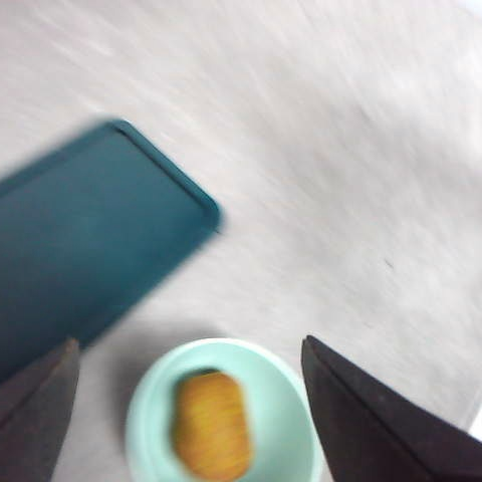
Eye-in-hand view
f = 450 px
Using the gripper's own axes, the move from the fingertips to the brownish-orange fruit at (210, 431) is 1.1 centimeters right, 14.6 centimeters down and 12.8 centimeters forward.
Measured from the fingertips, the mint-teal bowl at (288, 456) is 22.7 centimeters away.
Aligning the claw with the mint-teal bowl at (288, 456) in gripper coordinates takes 6.4 centimeters right and 17.3 centimeters down.
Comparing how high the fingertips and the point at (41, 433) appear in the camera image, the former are higher.
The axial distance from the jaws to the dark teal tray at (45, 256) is 23.7 centimeters.
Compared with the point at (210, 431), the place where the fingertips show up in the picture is higher.
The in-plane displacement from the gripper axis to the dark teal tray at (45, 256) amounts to 12.0 centimeters left and 7.0 centimeters down.
